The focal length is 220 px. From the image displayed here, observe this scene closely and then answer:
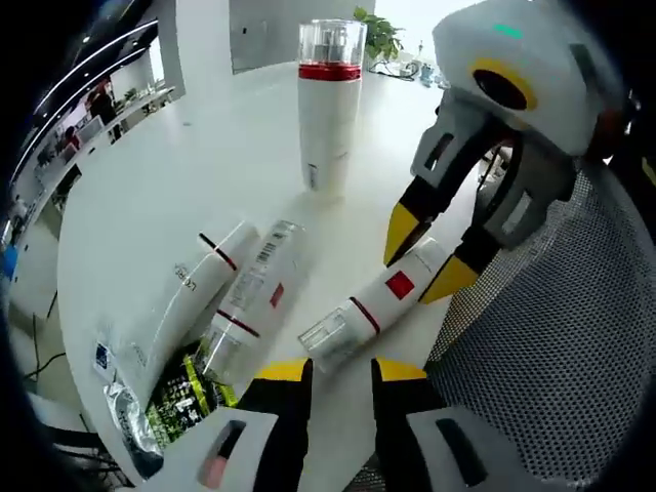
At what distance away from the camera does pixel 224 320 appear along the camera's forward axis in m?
0.11

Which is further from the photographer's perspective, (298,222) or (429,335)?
(298,222)

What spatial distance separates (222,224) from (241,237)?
2.1 centimetres

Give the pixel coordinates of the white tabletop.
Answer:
(154, 185)

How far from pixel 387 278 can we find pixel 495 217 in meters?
0.08

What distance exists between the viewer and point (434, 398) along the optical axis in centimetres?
6.2

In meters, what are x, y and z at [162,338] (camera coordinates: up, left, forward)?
(-0.058, 0.127, 0.110)

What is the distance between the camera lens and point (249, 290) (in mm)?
125

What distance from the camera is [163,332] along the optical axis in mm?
112

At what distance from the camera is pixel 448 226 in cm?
20.1

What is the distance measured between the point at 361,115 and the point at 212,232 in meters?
0.35

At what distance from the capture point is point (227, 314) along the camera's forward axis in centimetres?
11.5

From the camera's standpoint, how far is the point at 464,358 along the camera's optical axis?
0.437 ft

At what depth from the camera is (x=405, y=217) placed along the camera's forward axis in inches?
5.19

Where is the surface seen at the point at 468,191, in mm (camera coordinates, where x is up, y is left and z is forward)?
(90, -172, 239)

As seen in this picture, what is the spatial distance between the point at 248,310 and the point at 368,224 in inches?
4.98

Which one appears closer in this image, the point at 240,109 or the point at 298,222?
the point at 298,222

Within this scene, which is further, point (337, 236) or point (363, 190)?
point (363, 190)
